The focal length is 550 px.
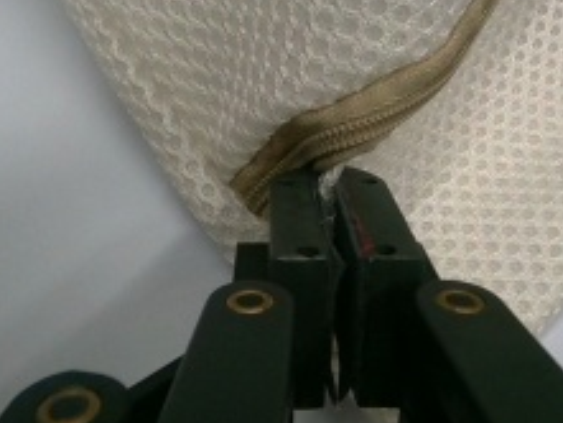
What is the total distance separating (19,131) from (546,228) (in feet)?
0.367

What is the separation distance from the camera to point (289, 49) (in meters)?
0.106

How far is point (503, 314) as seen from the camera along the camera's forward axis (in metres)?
0.069

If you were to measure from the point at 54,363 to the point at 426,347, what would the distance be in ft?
0.244

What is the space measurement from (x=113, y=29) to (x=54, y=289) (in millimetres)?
53

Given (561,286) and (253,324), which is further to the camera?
(561,286)

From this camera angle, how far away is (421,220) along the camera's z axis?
0.106 metres

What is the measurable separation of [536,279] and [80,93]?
0.103m

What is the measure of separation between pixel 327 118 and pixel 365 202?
16 millimetres

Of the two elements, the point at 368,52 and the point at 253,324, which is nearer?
the point at 253,324

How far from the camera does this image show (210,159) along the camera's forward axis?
0.101 m

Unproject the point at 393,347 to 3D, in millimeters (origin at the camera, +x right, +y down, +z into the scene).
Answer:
(16, 19, 78)

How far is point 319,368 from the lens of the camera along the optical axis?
0.261 feet

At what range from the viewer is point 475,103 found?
11.5 centimetres

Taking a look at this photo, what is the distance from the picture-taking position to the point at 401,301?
0.077m

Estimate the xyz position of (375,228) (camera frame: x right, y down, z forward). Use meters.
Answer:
(0.014, 0.002, 0.083)

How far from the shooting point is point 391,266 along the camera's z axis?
0.247ft

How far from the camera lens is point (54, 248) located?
113 millimetres

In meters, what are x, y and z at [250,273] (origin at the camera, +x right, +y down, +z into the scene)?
(-0.005, 0.010, 0.087)

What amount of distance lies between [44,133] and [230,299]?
0.071 metres
